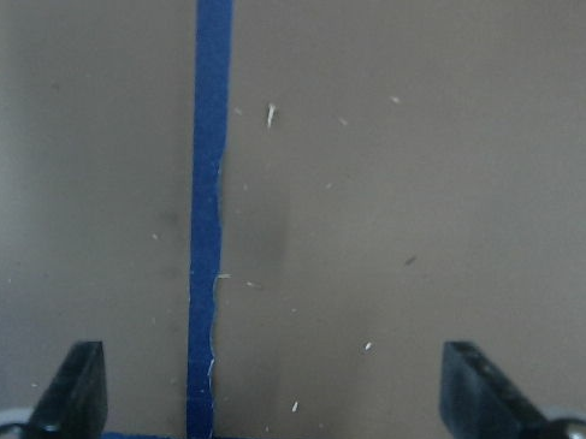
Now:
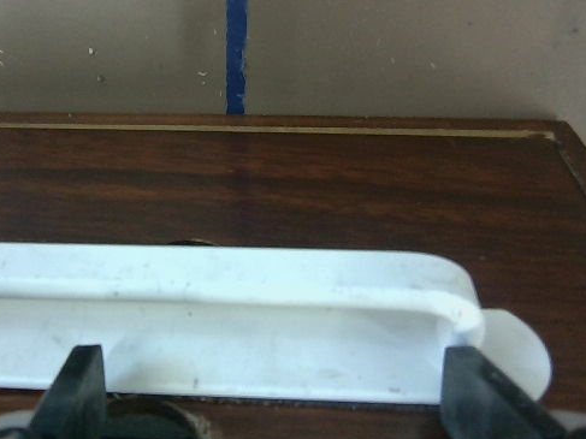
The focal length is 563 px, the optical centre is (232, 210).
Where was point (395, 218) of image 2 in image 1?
out of view
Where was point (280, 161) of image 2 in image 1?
out of view
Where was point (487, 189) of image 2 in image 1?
out of view
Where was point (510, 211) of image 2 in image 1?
out of view
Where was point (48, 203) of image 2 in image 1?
out of view
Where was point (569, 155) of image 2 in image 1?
out of view
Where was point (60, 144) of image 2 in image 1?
out of view
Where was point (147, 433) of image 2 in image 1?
out of view
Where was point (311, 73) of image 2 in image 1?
out of view
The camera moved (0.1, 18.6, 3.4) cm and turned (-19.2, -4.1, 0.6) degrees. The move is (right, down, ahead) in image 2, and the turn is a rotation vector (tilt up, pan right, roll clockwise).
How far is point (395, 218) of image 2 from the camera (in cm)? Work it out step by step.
In image 1: out of view, so can't triangulate
Depth ≈ 22.7 cm
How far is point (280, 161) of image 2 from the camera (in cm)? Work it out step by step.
In image 1: out of view, so can't triangulate
Depth ≈ 26.1 cm
